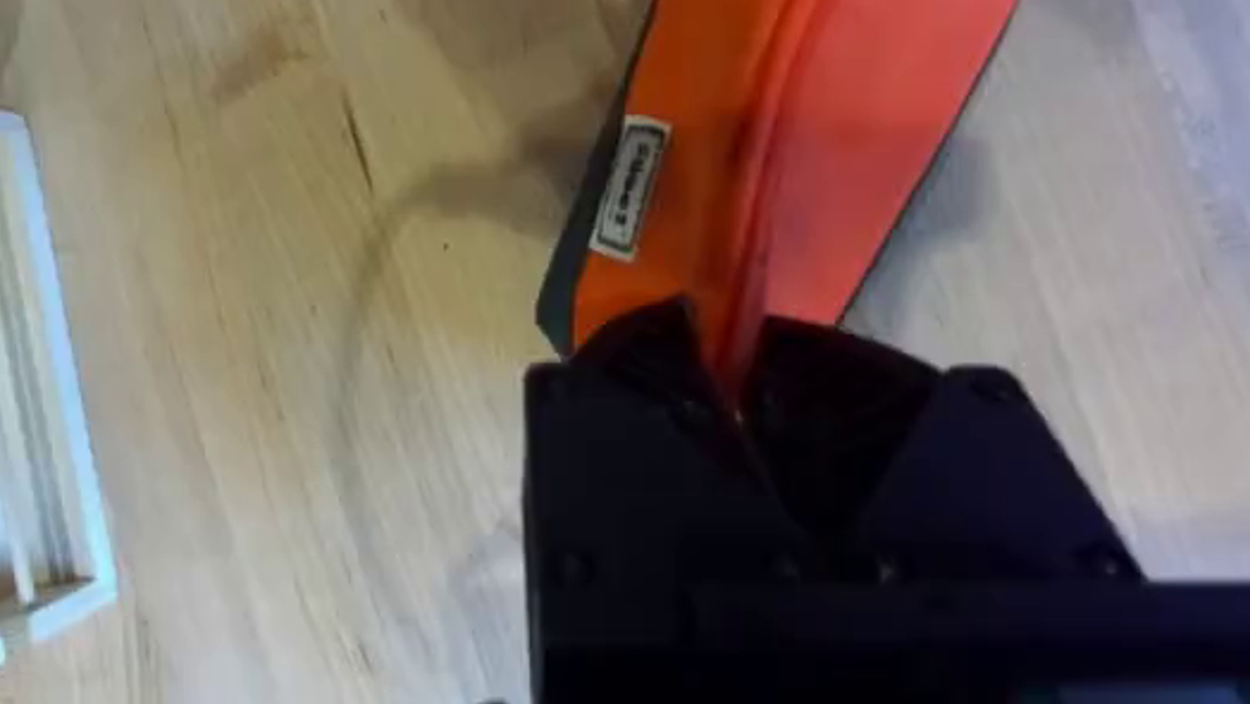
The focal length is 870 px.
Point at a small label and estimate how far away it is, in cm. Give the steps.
Location: (645, 134)
Opposite edges: (611, 255), (648, 119)
Size in the image = sqrt((648 - 611)^2 + (255 - 119)^2) = 141 px
Physical size: about 3.6 cm
Distance = focal length * physical size / size in the image = 870 * 3.6 / 141 = 22.2 cm
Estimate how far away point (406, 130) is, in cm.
29.1
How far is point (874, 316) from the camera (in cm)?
25.9
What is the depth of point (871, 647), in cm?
8.8
